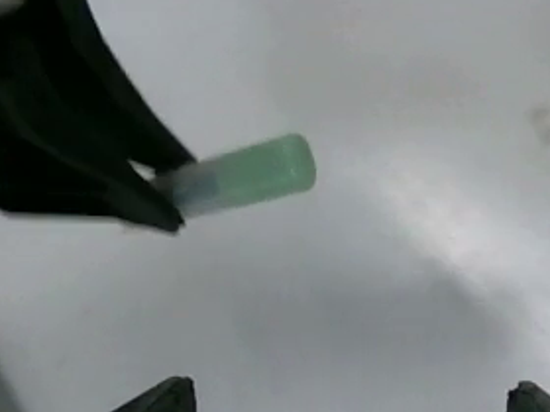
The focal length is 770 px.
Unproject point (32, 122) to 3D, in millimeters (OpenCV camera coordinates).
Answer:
(-85, -29, 291)

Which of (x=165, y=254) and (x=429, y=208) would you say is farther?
(x=165, y=254)

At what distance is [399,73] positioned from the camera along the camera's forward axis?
19.30 inches

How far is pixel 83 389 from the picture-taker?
547 millimetres

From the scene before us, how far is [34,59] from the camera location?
0.30 metres

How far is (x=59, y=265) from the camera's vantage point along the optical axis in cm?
59.5

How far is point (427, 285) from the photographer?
435 millimetres

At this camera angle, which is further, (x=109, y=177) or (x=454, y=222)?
(x=454, y=222)

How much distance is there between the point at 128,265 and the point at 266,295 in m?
0.12

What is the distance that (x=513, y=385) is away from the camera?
0.39m

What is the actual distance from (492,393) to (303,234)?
158mm

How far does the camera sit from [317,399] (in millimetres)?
449

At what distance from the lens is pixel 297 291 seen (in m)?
0.48

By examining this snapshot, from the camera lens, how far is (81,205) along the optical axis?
331mm

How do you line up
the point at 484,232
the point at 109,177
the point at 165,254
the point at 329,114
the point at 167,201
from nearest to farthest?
the point at 109,177 → the point at 167,201 → the point at 484,232 → the point at 329,114 → the point at 165,254

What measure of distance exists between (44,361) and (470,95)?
0.35 m

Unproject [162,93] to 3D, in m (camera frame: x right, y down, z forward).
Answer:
(-0.080, -0.081, 0.593)

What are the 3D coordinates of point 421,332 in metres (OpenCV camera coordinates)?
(0.083, 0.072, 0.428)

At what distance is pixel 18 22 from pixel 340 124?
247 mm

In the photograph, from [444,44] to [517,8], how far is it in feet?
0.16

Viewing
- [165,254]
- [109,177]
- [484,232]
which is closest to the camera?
[109,177]

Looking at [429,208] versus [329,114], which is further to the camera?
[329,114]

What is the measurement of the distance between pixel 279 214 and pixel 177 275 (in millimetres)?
85
